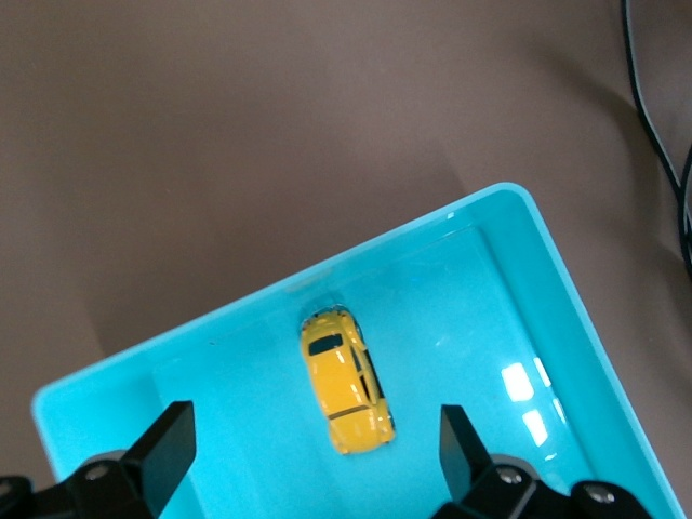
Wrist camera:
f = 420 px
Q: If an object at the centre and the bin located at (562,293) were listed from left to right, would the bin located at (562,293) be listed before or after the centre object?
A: after
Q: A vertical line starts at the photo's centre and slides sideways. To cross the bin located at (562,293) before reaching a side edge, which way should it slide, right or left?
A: right
